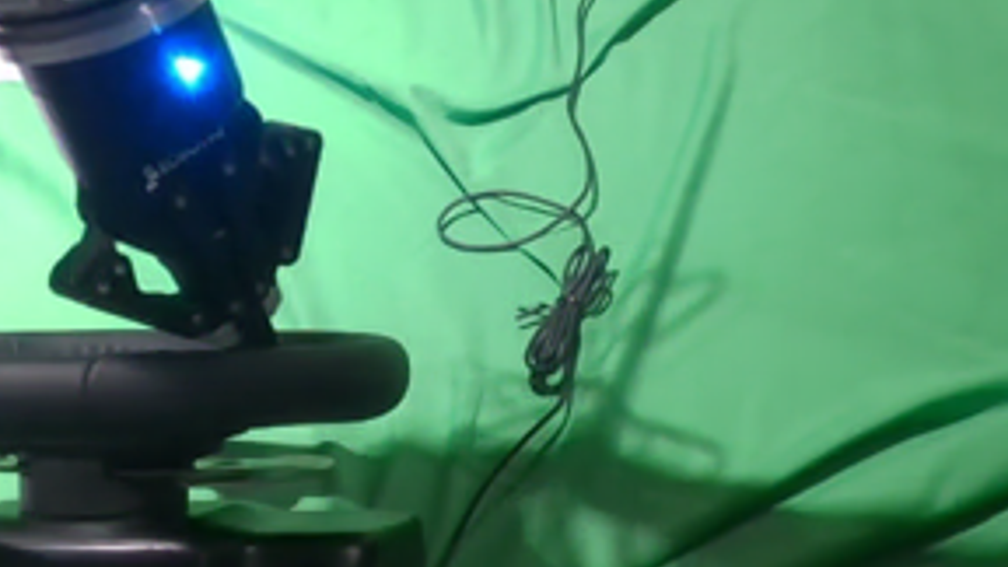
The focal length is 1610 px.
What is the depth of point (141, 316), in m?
0.630
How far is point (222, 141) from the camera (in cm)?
64.2
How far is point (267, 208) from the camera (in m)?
0.691
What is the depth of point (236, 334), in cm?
67.0
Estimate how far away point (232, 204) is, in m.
0.646
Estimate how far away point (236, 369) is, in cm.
68.0
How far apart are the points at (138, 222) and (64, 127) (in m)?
0.046
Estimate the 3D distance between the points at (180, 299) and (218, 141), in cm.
6.9
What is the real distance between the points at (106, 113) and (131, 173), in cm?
3.4
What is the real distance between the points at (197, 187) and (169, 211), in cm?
2.1
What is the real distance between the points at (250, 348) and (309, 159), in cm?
8.3
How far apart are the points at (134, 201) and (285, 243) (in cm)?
7.7
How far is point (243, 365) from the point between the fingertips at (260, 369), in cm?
1.8
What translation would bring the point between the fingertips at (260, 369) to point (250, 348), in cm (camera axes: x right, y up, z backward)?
0.0, 1.0, 2.2
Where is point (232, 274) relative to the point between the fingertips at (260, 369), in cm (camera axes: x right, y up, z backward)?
-0.7, 4.1, 2.1
